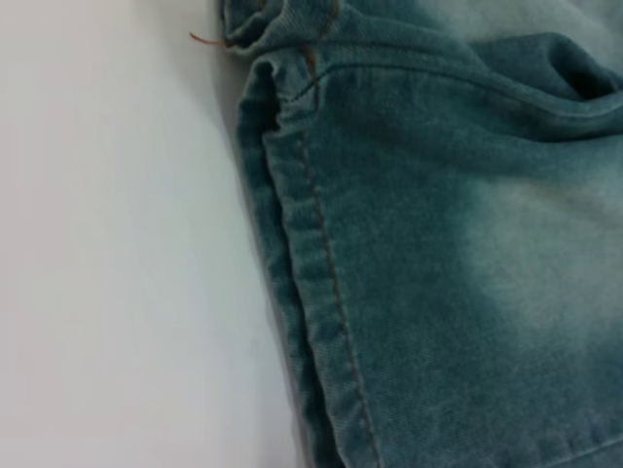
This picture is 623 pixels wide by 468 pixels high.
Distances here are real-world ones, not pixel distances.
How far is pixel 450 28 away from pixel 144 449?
0.202 m

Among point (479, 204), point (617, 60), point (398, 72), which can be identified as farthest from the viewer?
point (617, 60)

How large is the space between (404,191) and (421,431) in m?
0.089

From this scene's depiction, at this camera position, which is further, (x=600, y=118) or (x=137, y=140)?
(x=600, y=118)

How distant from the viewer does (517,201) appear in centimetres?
26.4

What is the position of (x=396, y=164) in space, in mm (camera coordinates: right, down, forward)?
(35, -28, 226)

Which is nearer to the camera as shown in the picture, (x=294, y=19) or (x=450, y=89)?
(x=294, y=19)

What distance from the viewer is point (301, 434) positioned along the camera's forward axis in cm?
19.2

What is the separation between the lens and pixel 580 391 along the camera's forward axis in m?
0.270

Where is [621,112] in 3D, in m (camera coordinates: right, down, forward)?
(0.147, -0.058, 0.278)

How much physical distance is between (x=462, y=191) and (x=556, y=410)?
10.4 centimetres

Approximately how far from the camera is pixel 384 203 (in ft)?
0.732

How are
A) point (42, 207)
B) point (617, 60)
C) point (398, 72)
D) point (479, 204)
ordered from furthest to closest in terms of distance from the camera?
1. point (617, 60)
2. point (479, 204)
3. point (398, 72)
4. point (42, 207)

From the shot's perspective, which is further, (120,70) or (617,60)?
(617,60)

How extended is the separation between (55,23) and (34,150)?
0.039 metres

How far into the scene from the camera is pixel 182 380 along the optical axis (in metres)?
0.173

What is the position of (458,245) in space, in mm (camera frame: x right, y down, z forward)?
(62, 3, 242)

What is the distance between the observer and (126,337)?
0.167 metres

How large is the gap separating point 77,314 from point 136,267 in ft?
0.067

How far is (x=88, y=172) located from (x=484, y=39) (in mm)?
184

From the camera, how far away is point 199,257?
0.599 ft

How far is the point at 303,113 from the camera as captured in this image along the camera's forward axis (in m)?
0.190

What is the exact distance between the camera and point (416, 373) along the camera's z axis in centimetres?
21.9
